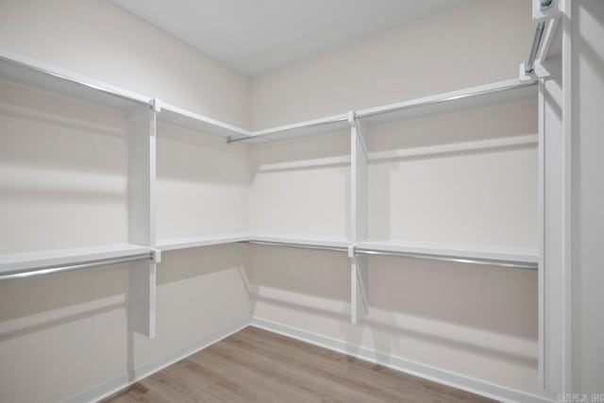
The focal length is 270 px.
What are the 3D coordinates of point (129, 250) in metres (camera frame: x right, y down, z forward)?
(-0.95, 0.27, 1.52)

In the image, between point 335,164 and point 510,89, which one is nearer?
point 510,89

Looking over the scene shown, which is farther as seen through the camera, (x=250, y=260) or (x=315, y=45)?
(x=250, y=260)

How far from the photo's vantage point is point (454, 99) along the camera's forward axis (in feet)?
4.99

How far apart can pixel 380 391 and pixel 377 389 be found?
27 millimetres

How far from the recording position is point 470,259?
1.45 m

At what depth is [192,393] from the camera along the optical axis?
171cm

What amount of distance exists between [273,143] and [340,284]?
141 centimetres

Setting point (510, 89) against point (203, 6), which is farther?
point (203, 6)

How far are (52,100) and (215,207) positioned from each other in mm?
1250

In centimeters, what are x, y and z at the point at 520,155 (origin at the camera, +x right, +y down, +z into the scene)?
(128, -27, 161)

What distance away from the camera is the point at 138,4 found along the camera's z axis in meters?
1.77

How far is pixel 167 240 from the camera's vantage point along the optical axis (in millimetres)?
1987

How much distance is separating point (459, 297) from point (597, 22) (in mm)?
1551

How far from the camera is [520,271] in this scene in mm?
1606

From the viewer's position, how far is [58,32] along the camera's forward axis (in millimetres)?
1536

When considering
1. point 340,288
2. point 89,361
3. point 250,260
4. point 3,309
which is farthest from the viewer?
point 250,260

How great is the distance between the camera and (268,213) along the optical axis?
8.67 ft

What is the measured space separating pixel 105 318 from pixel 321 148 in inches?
76.2

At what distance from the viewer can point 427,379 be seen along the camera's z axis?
184 centimetres

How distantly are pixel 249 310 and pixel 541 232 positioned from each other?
238 cm

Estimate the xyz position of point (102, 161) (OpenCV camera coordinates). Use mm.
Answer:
(-1244, -247, 1708)

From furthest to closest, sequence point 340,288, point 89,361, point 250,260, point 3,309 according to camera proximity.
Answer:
1. point 250,260
2. point 340,288
3. point 89,361
4. point 3,309
